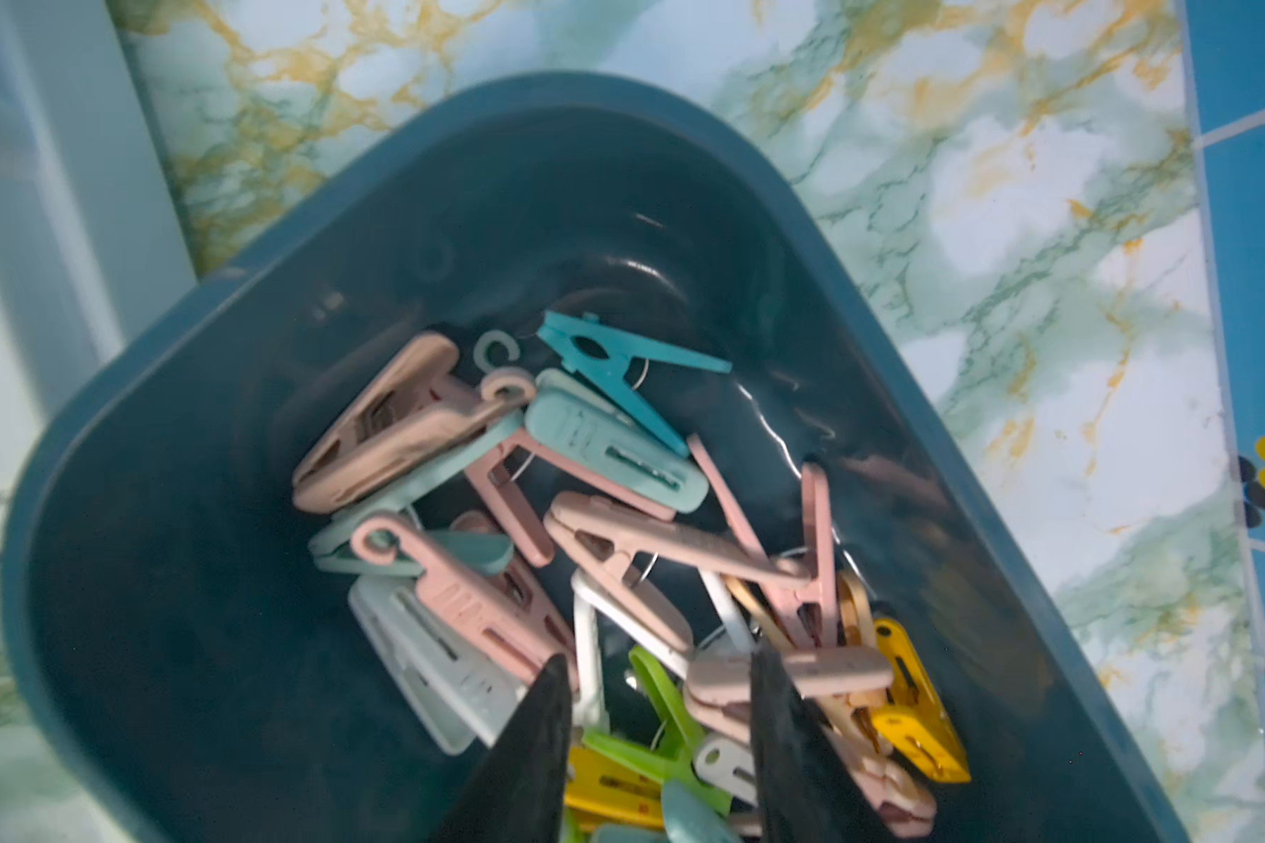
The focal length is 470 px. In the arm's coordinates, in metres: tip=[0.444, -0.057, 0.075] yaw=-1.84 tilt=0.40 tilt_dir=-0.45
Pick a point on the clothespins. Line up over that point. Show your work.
Clothespins: pixel (625, 539)
Spot straight below the gripper: (638, 585)
Gap right in the image ≈ -0.004 m
Gap up in the image ≈ 0.014 m
Image right, in the arm's axes = (cos(yaw), sin(yaw)) = (cos(-1.84), sin(-1.84)) = (-0.266, -0.964)
Image up, in the arm's axes = (-sin(yaw), cos(yaw)) = (0.964, -0.266)
Move = gap right · image right + gap up · image up = -0.004 · (-0.266, -0.964) + 0.014 · (0.964, -0.266) = (0.015, 0.000) m
Target = tip + move = (0.444, -0.057) + (0.015, 0.000) = (0.459, -0.057) m
Distance to move = √(0.015² + 0.000²) = 0.015 m
Already lined up (within 0.02 m)? 0.015 < 0.02, so yes
